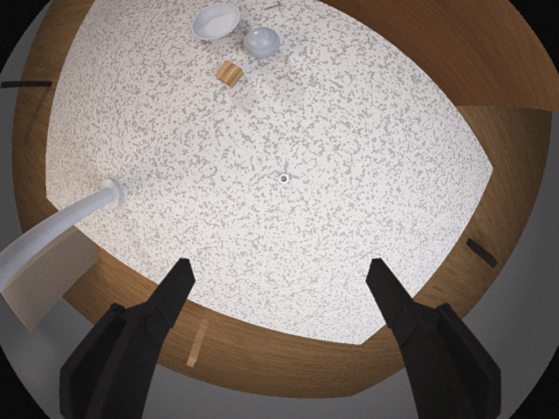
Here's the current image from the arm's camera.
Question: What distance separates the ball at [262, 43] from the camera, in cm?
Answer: about 24.0 centimeters

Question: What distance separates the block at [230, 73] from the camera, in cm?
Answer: about 28.4 centimeters

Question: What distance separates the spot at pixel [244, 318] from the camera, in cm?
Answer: about 55.5 centimeters

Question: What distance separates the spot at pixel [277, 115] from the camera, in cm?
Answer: about 34.6 centimeters

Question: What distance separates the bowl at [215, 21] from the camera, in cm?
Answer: about 25.5 centimeters

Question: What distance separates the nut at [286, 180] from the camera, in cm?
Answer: about 38.4 centimeters

